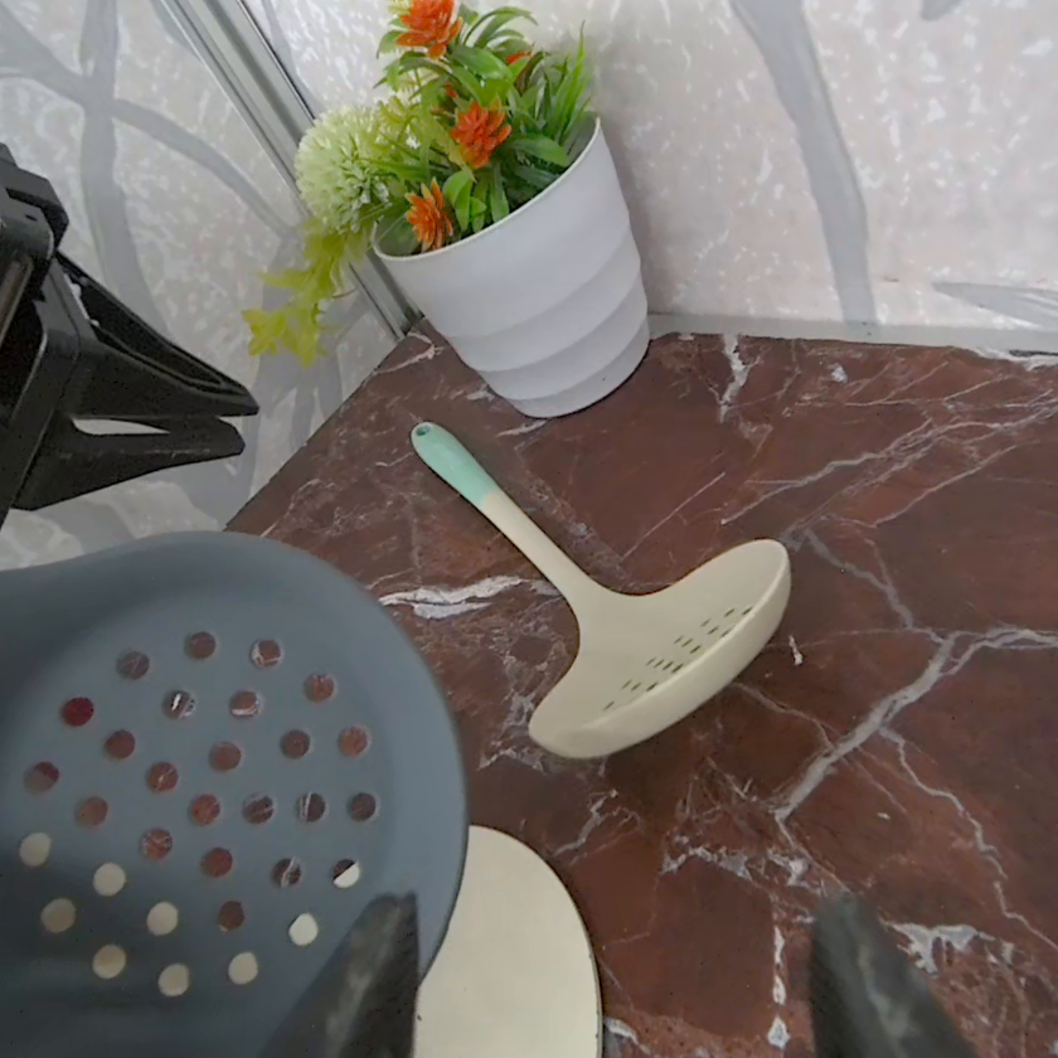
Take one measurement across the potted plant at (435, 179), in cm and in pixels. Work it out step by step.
Actual size ≈ 17.1 cm
Edge pixels: (303, 138), (631, 240)
Size in pixels = √((631 − 303)² + (240 − 138)²) = 343 px
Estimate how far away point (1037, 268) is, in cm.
36.9
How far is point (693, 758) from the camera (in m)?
0.291
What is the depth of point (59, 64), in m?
0.521
